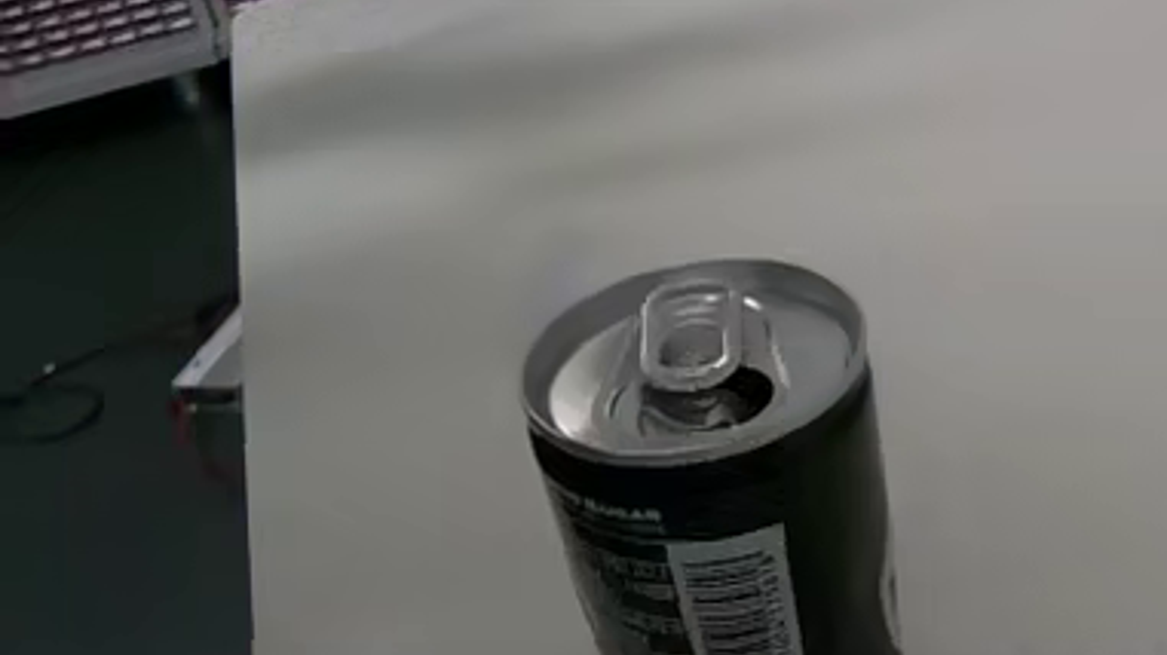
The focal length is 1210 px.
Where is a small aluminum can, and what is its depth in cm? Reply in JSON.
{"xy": [718, 482], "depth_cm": 16.3}
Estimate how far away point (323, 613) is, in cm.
30.1
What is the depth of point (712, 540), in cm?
16.8
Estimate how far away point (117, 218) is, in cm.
269.0
